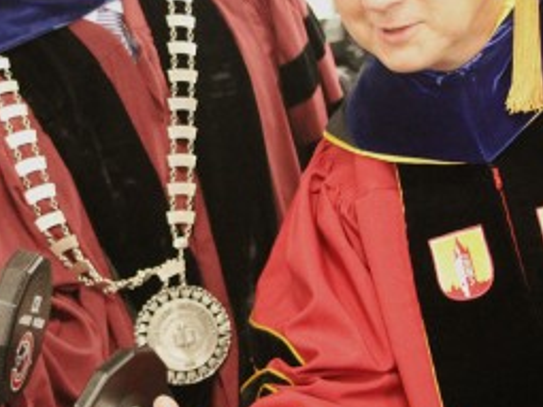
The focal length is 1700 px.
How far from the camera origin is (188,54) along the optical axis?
2905 millimetres

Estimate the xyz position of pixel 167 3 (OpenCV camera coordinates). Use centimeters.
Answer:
(-18, -34, 290)

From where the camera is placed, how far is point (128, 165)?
2.86m

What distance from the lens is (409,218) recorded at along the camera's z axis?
2.54m

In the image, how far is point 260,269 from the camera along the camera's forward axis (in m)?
3.04

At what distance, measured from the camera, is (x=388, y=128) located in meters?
2.54

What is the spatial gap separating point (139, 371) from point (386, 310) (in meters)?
0.43

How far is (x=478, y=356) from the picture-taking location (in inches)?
99.9

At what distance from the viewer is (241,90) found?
2.94 metres

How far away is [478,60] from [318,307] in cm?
43

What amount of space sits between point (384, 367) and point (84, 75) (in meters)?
0.73

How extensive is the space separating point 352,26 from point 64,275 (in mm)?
650

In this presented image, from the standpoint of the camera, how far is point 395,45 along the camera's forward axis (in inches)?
97.4

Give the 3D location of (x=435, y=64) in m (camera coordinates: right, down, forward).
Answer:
(0.24, -0.20, 2.52)

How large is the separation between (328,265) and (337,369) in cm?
17

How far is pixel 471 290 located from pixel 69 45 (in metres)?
0.80

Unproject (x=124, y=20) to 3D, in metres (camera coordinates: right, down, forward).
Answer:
(-0.25, -0.31, 2.88)

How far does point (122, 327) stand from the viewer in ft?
9.37
